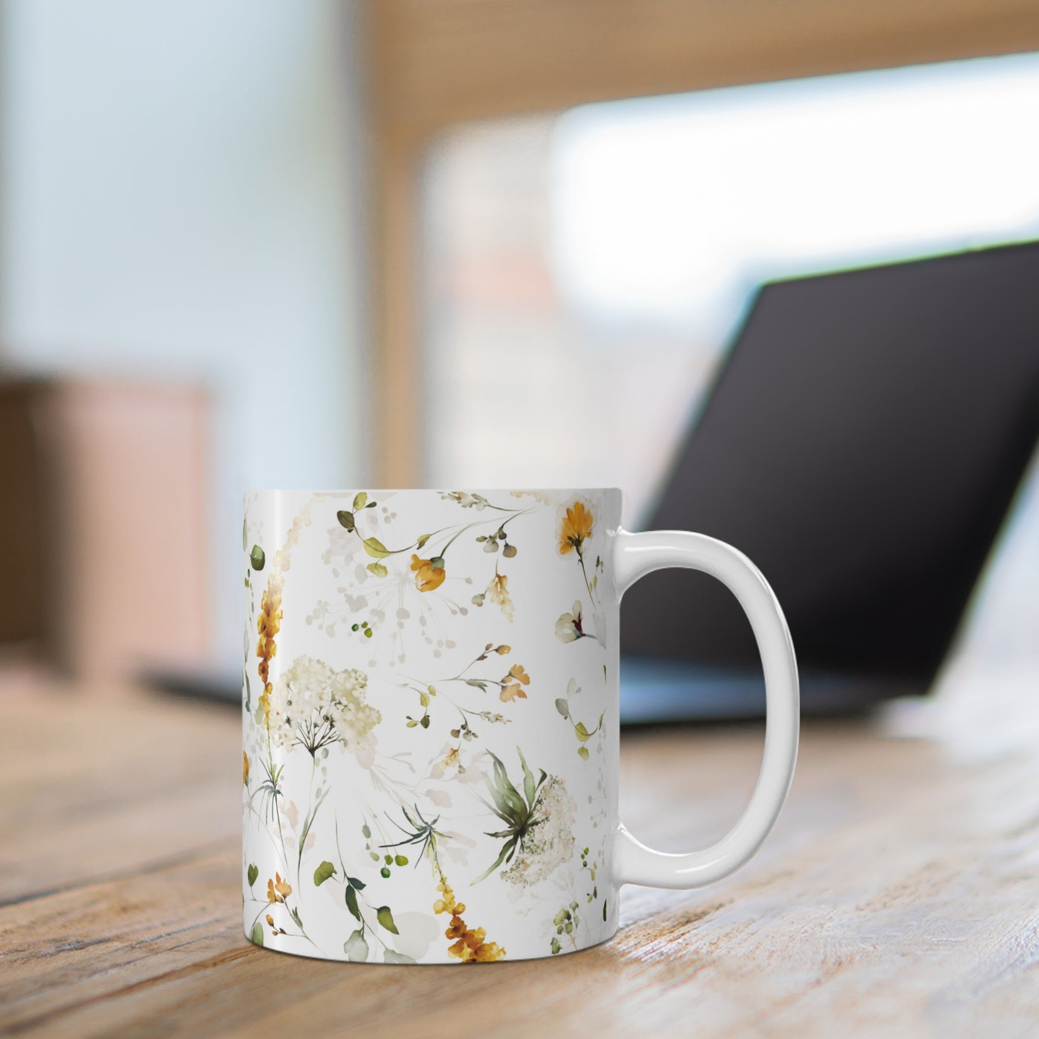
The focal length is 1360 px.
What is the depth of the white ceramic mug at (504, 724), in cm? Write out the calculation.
Edges: (241, 724), (798, 724)
Actual span ≈ 15.8 cm
Span in the image = 798 − 241 = 557 px
Distance from the camera = focal length × actual span / span in the image = 1360 × 15.8 / 557 = 38.6 cm
